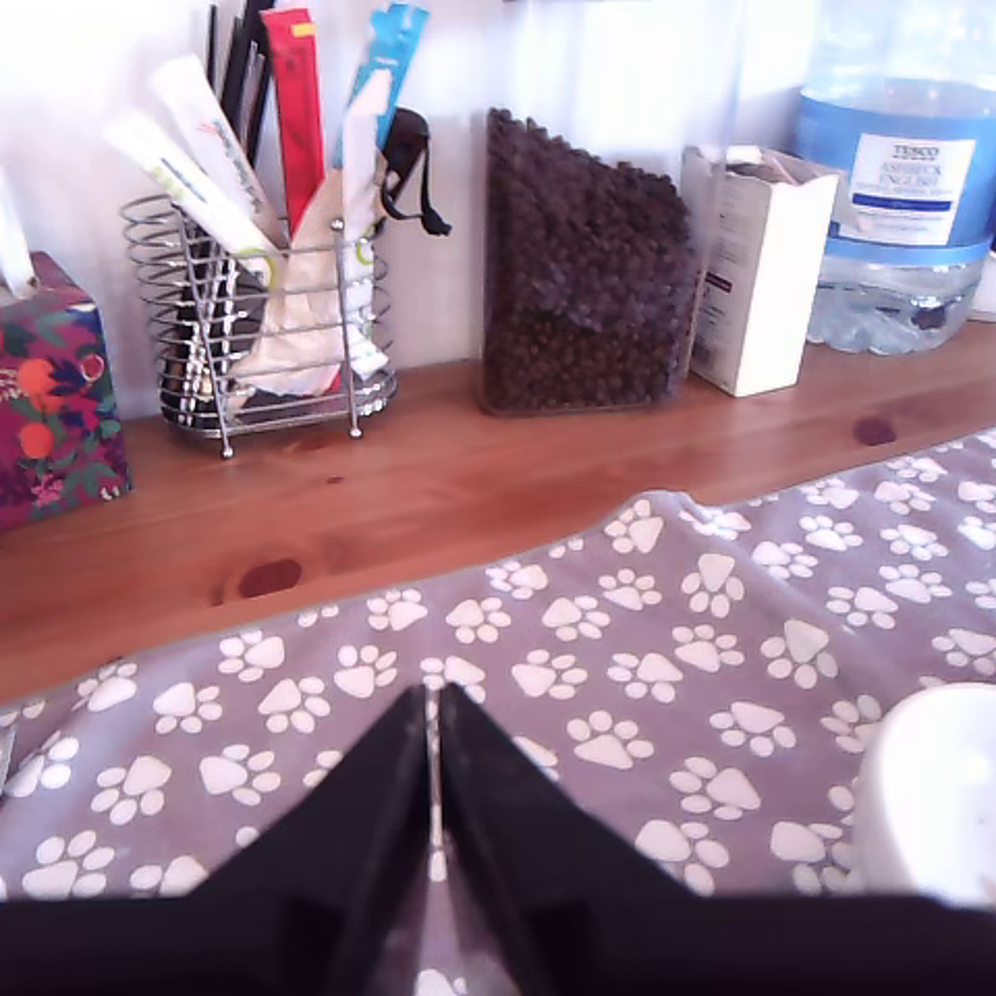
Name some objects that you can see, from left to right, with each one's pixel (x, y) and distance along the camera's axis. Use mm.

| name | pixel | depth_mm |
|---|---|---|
| wire basket | [204, 306] | 567 |
| red sachet | [291, 32] | 484 |
| bag of brown pellets | [604, 162] | 621 |
| white carton | [758, 291] | 619 |

